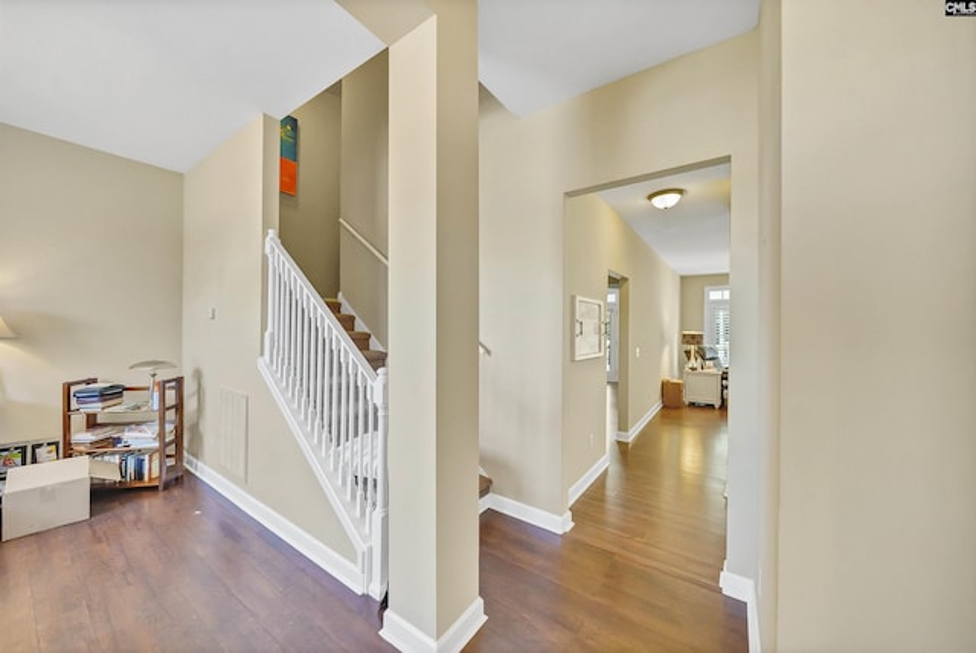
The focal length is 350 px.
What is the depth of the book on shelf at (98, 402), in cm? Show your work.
Edge pixels: (73, 403), (123, 400)
Real size ~ 39.0 cm
Size in the image = sqrt((123 - 73)**2 + (403 - 400)**2) = 50 px
Distance = focal length * real size / size in the image = 350 * 39.0 / 50 = 273.0 cm
